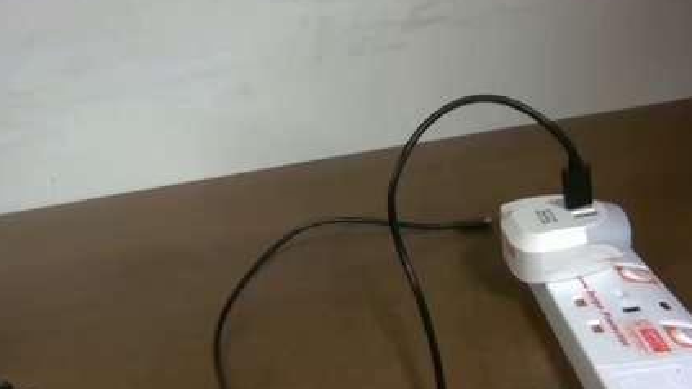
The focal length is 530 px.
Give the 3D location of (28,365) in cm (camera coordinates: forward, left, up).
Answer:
(37.1, 24.2, -13.0)

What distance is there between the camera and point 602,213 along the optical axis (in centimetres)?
34.0

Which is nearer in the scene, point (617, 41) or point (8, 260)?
point (8, 260)

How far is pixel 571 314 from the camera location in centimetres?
31.4

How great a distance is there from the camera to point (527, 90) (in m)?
0.607

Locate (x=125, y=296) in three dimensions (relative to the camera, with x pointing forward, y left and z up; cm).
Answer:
(43.6, 19.1, -8.8)

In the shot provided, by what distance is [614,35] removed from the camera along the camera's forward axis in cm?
58.5

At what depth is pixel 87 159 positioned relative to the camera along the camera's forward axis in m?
0.611

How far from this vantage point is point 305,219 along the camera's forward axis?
0.507 metres

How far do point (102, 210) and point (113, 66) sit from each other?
16.9 centimetres

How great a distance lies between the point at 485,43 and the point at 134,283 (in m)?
0.426

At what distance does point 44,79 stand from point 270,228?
0.318 metres

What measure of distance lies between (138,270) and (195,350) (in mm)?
143

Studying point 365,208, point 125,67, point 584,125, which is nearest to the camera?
point 365,208

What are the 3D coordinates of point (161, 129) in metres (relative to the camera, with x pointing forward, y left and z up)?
(0.600, 0.215, 0.075)

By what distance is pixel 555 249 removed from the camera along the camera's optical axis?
32.9 centimetres

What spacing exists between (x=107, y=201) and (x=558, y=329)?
0.516m

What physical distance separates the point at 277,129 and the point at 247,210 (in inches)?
4.43

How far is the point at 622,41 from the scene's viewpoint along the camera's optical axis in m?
0.589

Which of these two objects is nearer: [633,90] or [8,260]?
[8,260]

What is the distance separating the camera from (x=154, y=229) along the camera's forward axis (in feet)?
1.758

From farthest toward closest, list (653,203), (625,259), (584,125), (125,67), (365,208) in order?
(584,125)
(125,67)
(365,208)
(653,203)
(625,259)

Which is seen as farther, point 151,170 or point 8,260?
point 151,170
